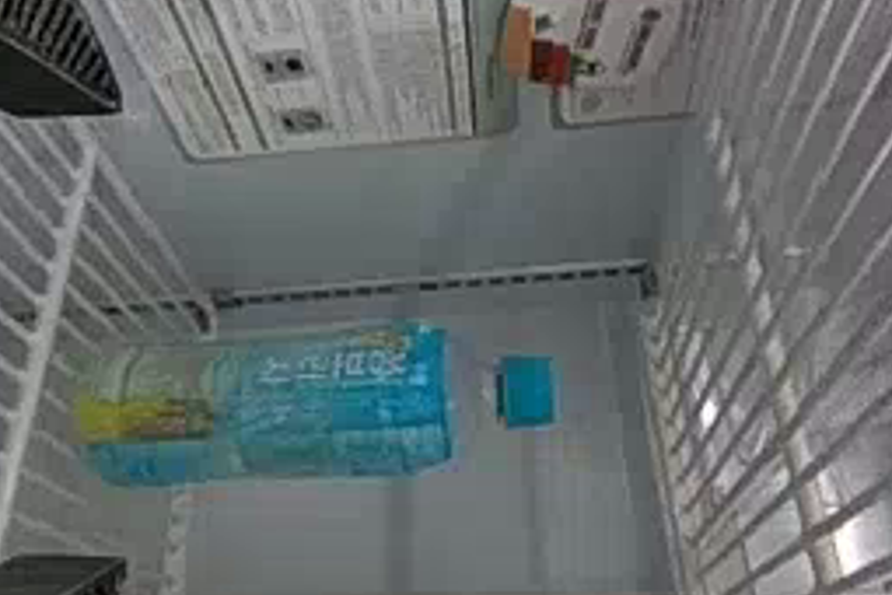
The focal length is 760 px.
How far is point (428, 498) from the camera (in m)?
0.455
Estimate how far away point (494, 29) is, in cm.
30.9
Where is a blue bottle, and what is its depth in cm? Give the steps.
Pixel: (348, 400)
Edge pixels: (74, 425), (444, 394)
Size in pixels = √((444 - 74)² + (425 - 394)²) = 371 px
Actual size ≈ 15.8 cm
Depth = focal length · actual size / size in pixels = 760 · 15.8 / 371 = 32.4 cm
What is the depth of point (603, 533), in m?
0.431
